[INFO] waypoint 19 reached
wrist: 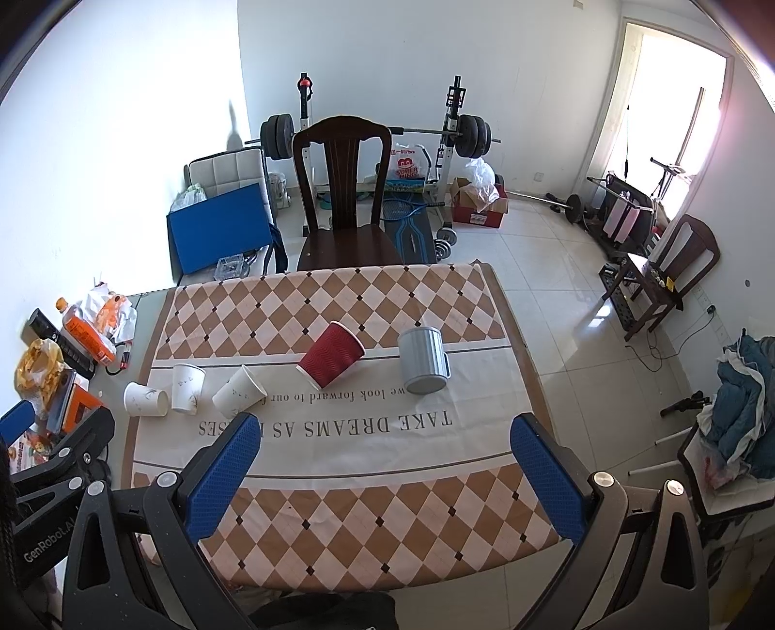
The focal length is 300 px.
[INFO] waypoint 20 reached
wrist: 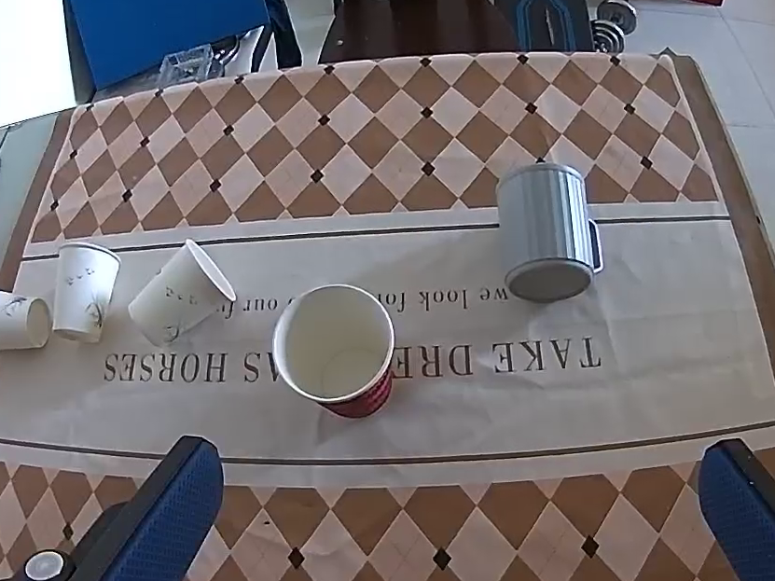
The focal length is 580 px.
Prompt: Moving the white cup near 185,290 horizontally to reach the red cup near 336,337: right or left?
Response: right

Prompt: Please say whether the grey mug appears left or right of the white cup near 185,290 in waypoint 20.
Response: right

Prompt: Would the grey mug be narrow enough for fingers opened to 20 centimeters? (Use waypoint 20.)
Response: yep

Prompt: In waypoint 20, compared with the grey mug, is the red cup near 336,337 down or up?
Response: down

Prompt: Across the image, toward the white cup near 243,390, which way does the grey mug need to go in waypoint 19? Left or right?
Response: left

